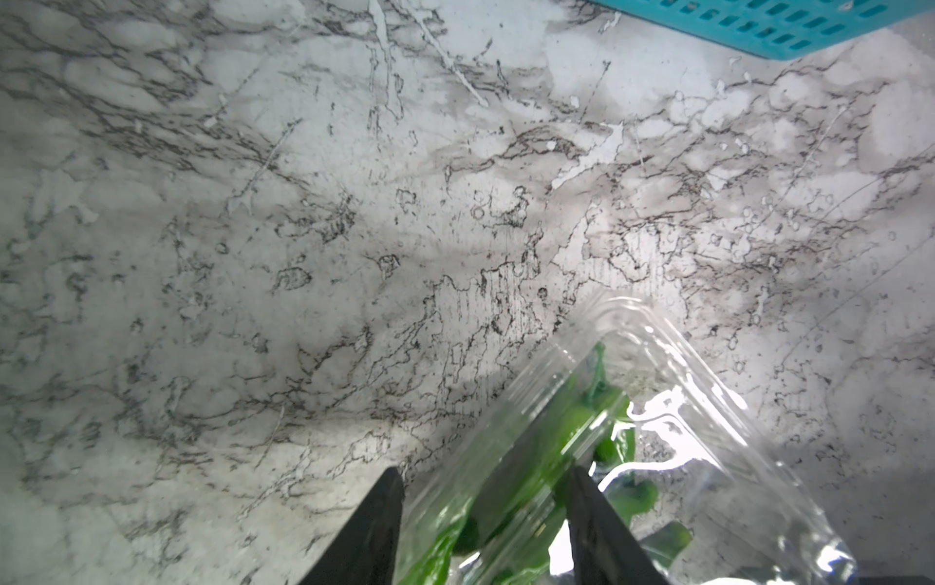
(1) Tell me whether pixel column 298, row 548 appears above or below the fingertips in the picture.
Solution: Below
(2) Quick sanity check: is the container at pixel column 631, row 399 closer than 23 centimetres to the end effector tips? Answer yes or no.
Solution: Yes
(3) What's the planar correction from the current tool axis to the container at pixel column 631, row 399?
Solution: 7.7 centimetres to the right, then 2.8 centimetres down
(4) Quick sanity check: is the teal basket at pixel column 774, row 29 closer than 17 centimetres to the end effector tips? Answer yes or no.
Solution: No
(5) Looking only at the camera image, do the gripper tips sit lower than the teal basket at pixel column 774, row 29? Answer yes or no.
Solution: Yes
